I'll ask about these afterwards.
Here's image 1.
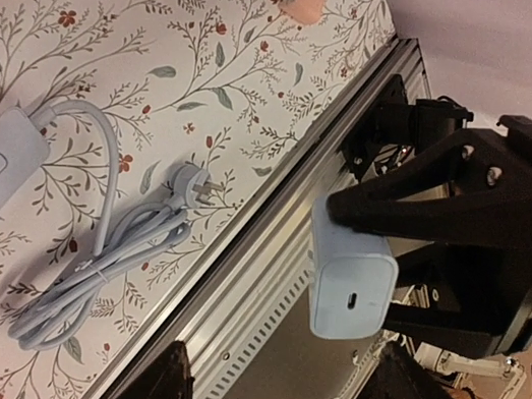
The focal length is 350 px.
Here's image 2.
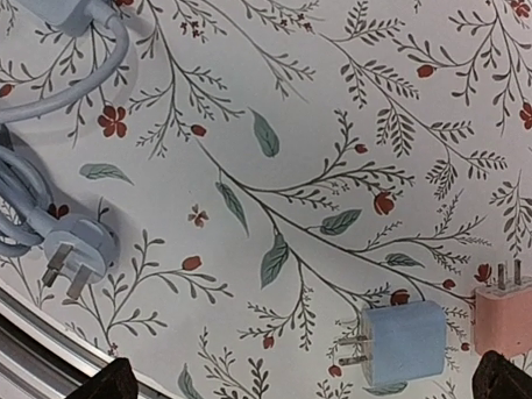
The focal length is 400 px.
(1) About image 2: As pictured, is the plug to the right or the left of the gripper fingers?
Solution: right
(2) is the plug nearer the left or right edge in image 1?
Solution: right
